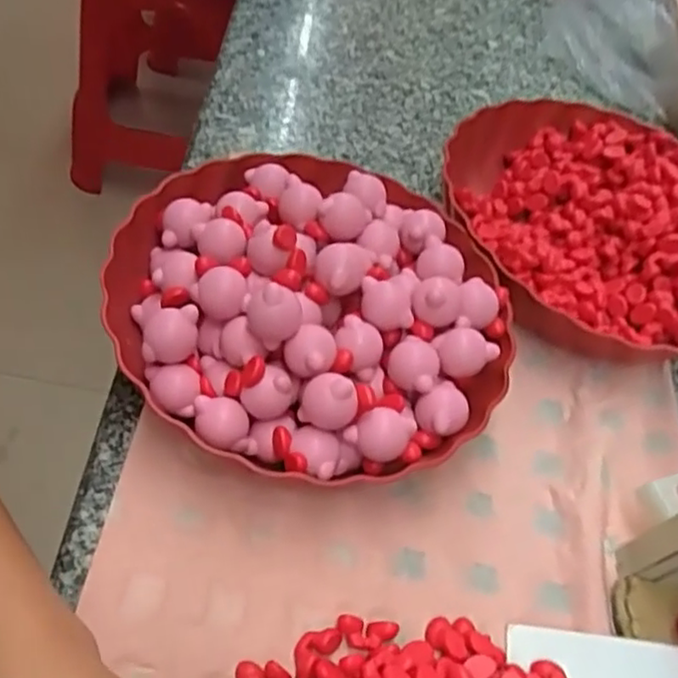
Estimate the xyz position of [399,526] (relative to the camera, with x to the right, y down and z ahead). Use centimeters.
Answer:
(3.4, 10.9, 38.6)

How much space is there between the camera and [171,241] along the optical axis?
416 mm

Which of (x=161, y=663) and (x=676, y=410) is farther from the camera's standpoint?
(x=676, y=410)

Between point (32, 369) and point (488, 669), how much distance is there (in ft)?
3.42

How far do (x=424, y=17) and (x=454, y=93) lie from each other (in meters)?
0.11

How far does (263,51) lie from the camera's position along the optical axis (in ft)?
2.06

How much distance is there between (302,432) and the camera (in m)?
0.36

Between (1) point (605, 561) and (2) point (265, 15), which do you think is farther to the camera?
(2) point (265, 15)

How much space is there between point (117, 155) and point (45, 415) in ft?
2.00

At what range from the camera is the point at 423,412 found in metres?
0.38

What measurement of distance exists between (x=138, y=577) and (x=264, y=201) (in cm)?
24.5

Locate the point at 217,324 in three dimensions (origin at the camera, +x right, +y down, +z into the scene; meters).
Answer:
(-0.071, -0.008, 0.386)

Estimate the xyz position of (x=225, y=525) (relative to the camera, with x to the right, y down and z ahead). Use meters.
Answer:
(-0.062, 0.102, 0.356)

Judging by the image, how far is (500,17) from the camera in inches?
29.33

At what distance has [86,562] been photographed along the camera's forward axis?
32.8 cm

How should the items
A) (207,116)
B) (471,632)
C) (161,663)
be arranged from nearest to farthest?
1. (161,663)
2. (471,632)
3. (207,116)

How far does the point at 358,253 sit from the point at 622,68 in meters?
0.44

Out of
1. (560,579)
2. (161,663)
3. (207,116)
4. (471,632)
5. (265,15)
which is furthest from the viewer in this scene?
(265,15)

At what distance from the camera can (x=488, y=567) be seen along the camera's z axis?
1.240ft

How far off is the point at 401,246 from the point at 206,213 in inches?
5.00

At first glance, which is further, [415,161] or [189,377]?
[415,161]

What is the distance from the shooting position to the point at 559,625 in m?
0.36

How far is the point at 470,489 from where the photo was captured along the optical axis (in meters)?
0.41
